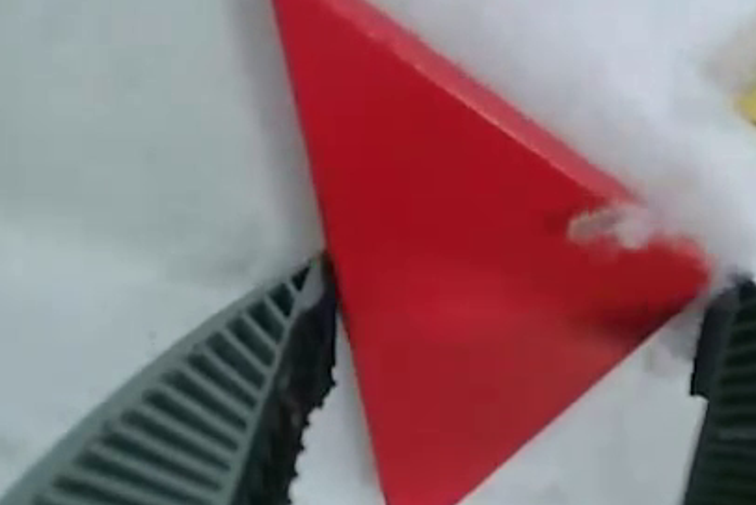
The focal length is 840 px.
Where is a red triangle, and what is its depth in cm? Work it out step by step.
Pixel: (455, 228)
Opposite edges: (328, 249), (619, 183)
Size in pixels = √((619 - 328)² + (249 - 183)²) = 298 px
Real size ≈ 3.9 cm
Distance = focal length × real size / size in pixels = 840 × 3.9 / 298 = 11.0 cm
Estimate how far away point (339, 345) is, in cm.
12.3
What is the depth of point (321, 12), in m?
0.10
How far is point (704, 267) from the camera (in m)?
0.11
